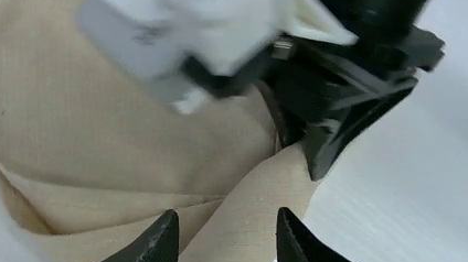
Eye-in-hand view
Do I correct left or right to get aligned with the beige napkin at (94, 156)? left
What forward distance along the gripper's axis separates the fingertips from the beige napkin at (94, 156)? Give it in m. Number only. 0.090
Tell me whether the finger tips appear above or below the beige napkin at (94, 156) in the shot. below
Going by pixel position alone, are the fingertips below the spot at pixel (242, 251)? no
